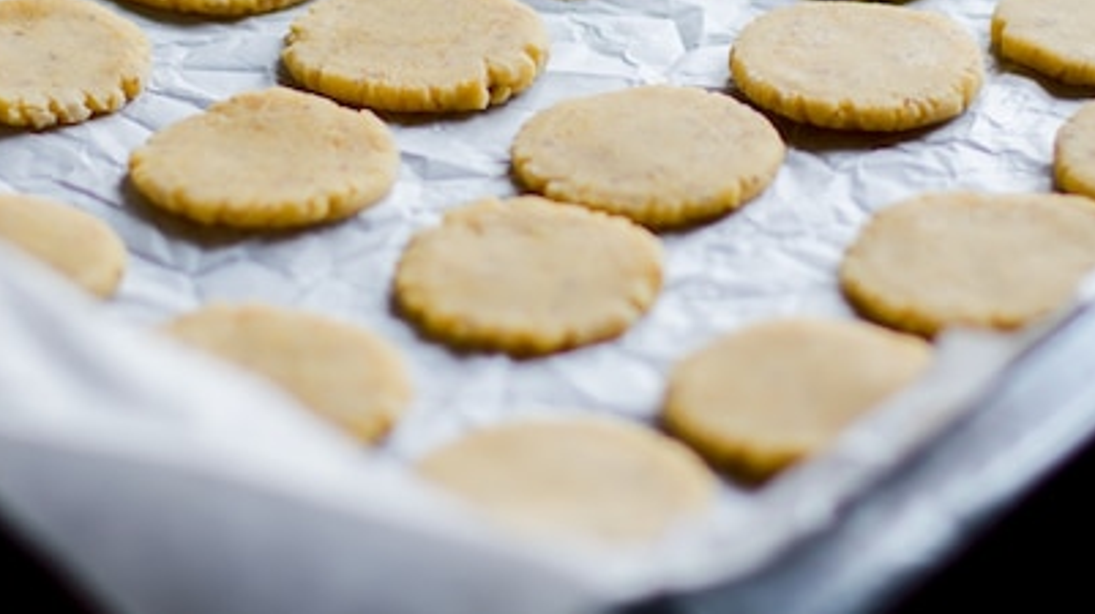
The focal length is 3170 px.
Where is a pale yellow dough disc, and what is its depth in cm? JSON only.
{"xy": [574, 478], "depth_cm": 53.9}
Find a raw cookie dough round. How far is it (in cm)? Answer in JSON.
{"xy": [978, 257], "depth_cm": 60.3}
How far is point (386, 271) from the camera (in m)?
0.611
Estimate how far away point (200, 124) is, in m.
0.650
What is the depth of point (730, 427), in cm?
55.3
